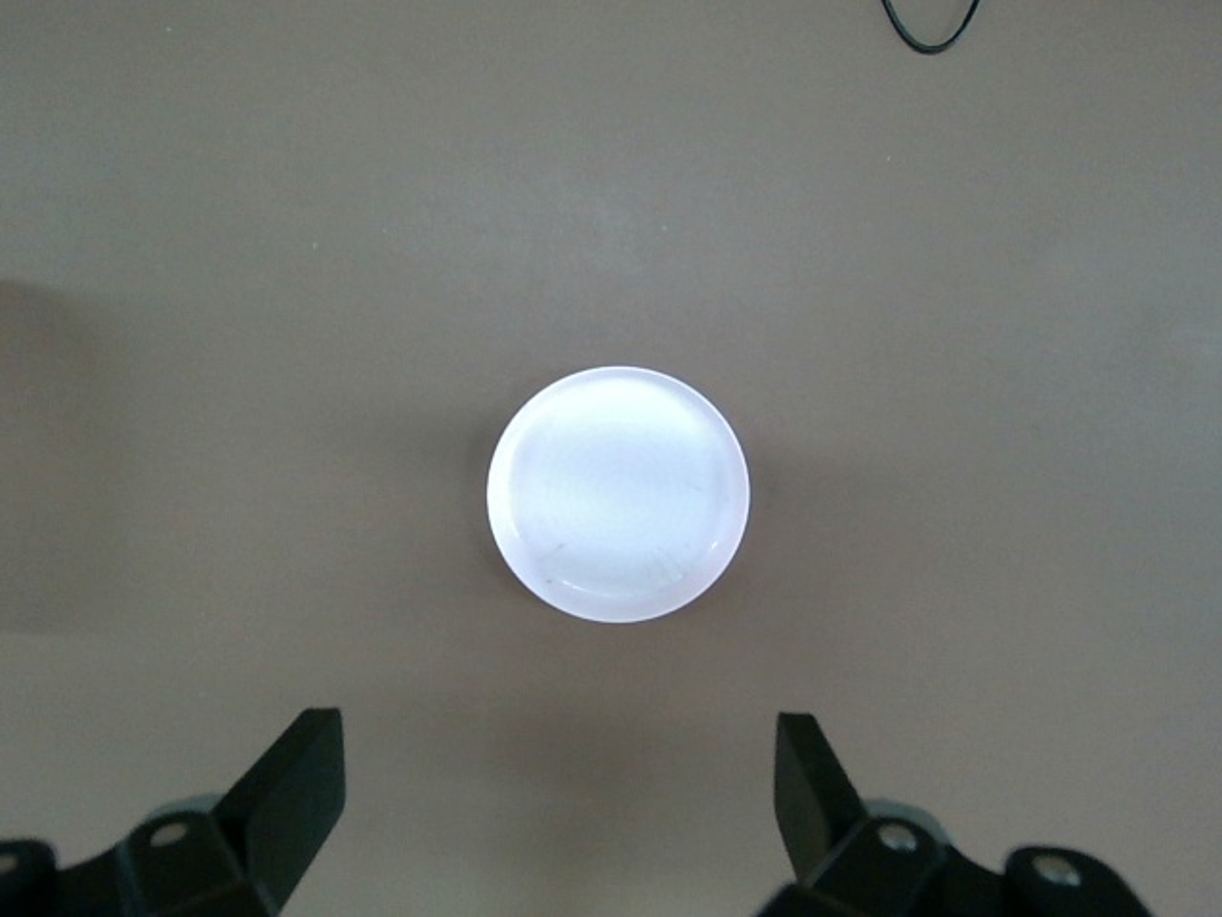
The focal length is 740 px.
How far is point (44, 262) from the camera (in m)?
0.507
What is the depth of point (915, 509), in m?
0.542
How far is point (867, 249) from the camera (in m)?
0.511
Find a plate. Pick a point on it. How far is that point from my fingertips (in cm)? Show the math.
Where the fingertips would meet: pixel (567, 730), depth ≈ 16.4 cm
Plate: pixel (617, 476), depth ≈ 52.7 cm
Forward = object depth - fingertip depth = 52.7 - 16.4 = 36.3 cm
Right of the fingertips ≈ 1.2 cm
Down from the fingertips ≈ -4.9 cm
Straight-line distance = √(forward² + right² + down²) = √(36.3² + 1.2² + (-4.9)²) = 36.6 cm
